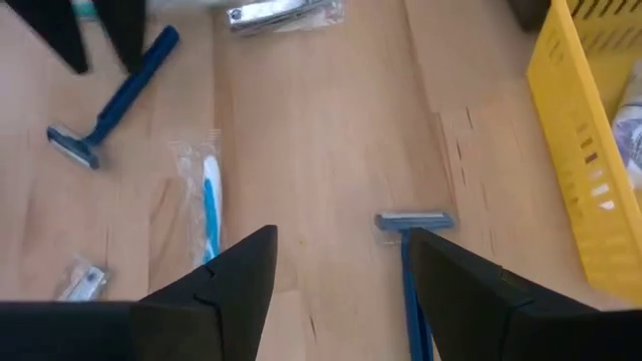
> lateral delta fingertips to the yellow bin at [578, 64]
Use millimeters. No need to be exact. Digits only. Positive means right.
97
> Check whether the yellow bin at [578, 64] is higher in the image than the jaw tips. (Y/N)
Y
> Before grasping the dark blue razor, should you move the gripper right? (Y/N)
N
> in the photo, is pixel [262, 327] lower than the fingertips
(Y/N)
Y
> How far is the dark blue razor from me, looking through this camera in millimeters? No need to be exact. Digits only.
215
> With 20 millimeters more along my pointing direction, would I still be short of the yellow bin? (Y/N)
Y
